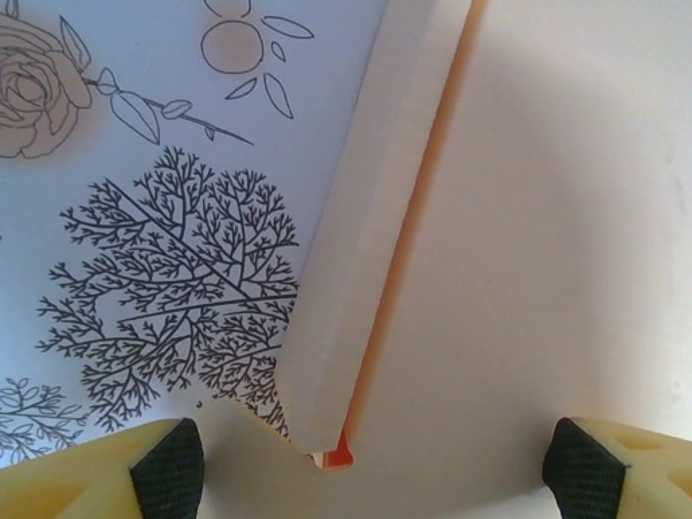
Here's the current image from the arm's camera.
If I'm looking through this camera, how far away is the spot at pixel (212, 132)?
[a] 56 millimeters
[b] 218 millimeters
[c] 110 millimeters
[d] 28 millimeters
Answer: [c] 110 millimeters
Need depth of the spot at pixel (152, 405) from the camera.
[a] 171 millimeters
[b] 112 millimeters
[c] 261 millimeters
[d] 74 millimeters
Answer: [b] 112 millimeters
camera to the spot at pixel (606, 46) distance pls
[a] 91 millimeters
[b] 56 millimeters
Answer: [a] 91 millimeters
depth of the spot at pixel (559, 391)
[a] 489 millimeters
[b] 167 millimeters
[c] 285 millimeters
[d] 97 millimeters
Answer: [d] 97 millimeters
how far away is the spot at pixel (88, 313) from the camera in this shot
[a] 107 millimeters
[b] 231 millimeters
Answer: [a] 107 millimeters
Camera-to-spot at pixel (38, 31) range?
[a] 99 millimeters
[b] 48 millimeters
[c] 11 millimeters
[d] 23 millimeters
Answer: [a] 99 millimeters
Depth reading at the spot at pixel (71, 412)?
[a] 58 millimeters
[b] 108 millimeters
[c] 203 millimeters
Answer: [b] 108 millimeters
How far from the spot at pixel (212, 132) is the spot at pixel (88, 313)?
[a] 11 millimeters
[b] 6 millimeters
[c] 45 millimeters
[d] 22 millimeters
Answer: [c] 45 millimeters
